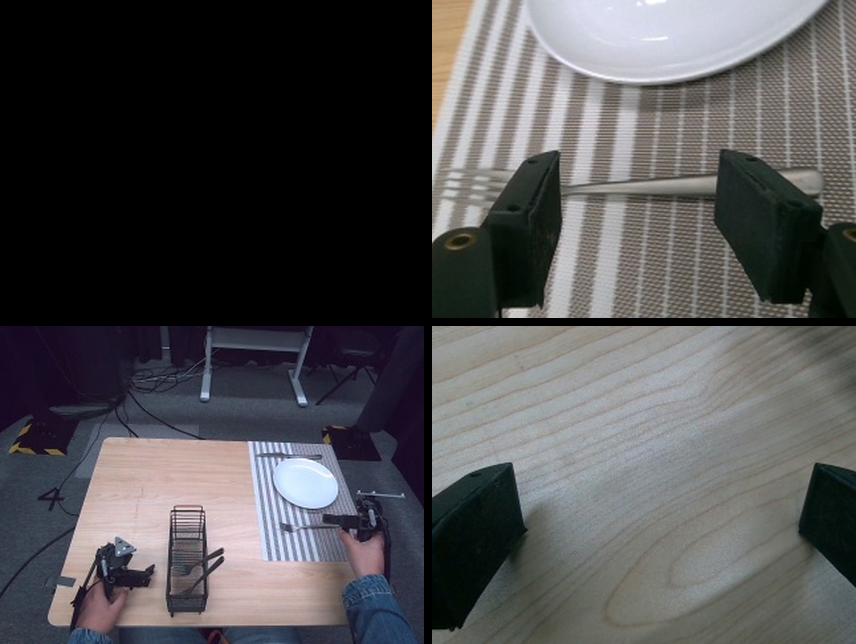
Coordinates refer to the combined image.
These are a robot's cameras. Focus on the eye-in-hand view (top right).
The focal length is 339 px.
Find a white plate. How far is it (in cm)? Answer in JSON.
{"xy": [672, 13], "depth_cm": 20.3}
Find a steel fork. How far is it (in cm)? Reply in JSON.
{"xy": [672, 184], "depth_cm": 16.9}
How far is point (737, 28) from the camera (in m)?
0.18
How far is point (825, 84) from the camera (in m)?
0.16
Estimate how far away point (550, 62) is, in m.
0.23
